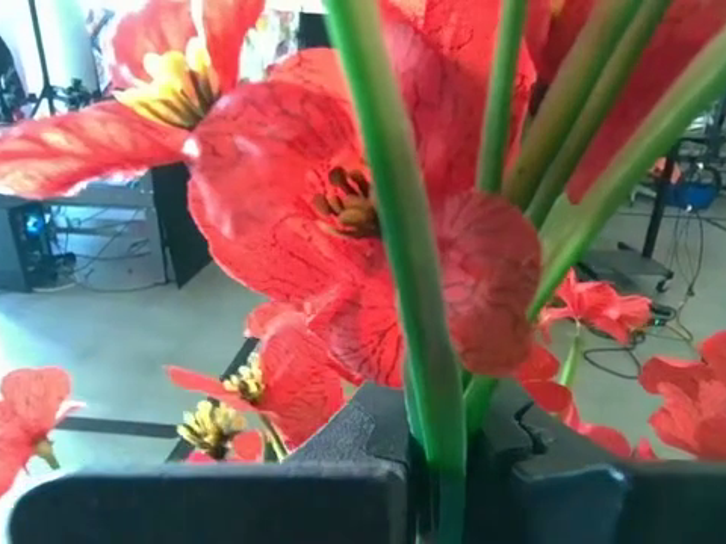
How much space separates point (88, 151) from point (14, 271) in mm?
3447

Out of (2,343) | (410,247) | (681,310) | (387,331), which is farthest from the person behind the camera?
(681,310)

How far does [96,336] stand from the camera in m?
2.480

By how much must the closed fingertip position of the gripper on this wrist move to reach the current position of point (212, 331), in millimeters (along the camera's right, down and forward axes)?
(-780, 285, 2417)

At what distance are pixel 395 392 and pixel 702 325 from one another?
3170 mm

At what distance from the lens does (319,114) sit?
8.0cm

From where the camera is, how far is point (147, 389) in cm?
207.6

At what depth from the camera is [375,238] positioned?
0.262 ft

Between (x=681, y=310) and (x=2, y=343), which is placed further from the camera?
(x=681, y=310)

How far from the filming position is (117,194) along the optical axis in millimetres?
2937

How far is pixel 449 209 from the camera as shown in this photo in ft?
0.241

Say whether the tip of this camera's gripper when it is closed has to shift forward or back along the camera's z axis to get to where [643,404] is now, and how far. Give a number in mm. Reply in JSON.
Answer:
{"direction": "forward", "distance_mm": 1882}

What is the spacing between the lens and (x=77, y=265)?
328.3 centimetres

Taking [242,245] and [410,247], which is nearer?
[410,247]

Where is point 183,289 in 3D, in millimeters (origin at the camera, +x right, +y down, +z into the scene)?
(-1082, 106, 3003)

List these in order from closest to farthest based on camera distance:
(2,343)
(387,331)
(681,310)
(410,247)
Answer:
1. (410,247)
2. (387,331)
3. (2,343)
4. (681,310)

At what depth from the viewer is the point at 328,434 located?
0.065 metres

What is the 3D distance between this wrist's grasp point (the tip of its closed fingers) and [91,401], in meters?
2.253

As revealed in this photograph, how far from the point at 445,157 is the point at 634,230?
4.469 meters

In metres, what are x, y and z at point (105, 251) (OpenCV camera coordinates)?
(-1.778, -0.141, 3.437)

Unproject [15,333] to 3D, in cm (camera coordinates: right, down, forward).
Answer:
(-174.7, 30.9, 251.0)

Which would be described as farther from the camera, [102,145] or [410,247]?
[102,145]

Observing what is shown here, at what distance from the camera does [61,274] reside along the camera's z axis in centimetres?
315.7

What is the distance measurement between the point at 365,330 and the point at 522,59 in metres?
0.050

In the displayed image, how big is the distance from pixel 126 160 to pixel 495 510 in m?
0.085

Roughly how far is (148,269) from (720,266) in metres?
3.993

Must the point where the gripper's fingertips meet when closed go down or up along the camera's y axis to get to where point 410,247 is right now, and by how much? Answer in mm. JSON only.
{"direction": "up", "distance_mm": 23}
